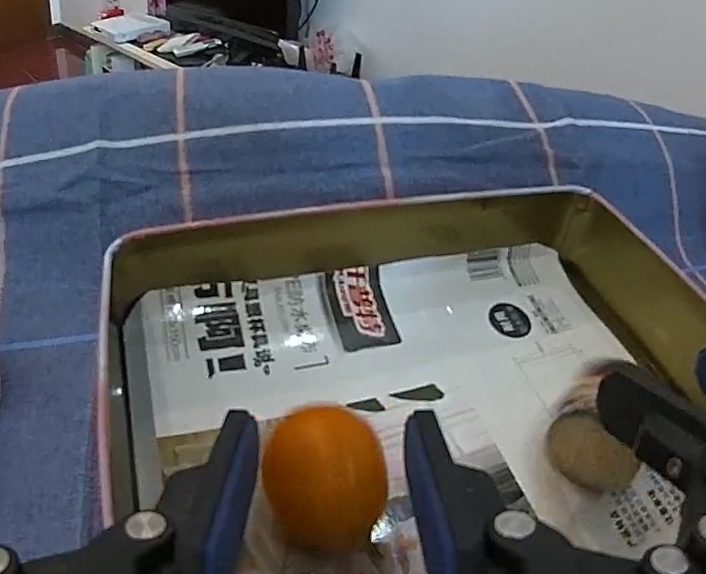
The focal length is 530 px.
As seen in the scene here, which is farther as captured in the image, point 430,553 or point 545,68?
point 545,68

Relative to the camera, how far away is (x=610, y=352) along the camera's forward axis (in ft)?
0.669

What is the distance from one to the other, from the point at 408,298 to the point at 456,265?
29mm

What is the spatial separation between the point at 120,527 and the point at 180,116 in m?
0.194

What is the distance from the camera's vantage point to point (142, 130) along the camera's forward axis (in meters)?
0.217

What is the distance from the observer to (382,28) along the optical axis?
128.0 centimetres

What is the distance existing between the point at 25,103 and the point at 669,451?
0.939 ft

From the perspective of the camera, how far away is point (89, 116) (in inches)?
8.41

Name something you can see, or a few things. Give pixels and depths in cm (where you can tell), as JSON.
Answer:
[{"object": "orange", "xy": [325, 477]}, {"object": "tin tray", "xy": [308, 221], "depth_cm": 18.7}, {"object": "printed paper", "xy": [413, 333], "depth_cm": 20.2}]

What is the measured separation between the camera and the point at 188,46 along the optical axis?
1512 millimetres

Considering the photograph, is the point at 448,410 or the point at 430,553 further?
the point at 448,410

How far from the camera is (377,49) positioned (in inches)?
52.07

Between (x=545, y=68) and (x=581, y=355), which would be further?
(x=545, y=68)

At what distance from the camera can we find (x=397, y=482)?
0.504 feet

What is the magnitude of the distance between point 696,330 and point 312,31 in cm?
151.6

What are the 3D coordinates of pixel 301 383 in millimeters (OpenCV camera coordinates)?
(-18, 33, 180)

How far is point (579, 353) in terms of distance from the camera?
0.203 meters

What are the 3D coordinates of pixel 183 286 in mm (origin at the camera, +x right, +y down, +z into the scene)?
(-62, 0, 186)
